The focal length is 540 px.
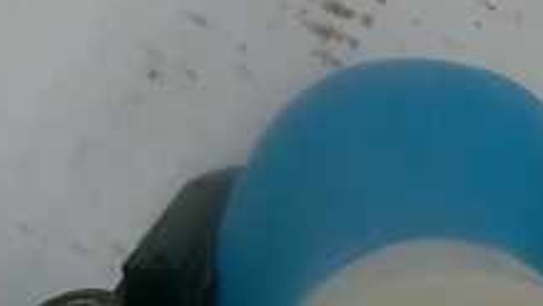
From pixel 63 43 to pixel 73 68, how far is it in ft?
0.039

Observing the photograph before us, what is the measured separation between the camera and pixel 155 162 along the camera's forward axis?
9.94 inches

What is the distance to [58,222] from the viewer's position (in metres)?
0.261

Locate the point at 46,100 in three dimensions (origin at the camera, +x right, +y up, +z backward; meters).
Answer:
(-0.101, 0.023, -0.257)

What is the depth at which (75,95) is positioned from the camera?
0.837ft

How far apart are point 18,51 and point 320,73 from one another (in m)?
0.136

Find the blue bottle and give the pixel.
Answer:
(407,197)

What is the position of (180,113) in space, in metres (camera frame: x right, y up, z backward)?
(-0.040, 0.018, -0.249)

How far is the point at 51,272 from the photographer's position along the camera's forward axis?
10.35 inches

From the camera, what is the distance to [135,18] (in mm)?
249

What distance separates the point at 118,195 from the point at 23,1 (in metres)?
0.096

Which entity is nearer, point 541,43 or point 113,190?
point 541,43

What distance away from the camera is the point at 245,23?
242 millimetres

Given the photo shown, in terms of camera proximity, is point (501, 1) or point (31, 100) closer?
point (501, 1)

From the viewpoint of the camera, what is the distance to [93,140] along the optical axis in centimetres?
25.6

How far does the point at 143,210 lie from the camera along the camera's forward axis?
0.836ft

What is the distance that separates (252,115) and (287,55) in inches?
1.21

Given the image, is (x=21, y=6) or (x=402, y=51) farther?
(x=21, y=6)
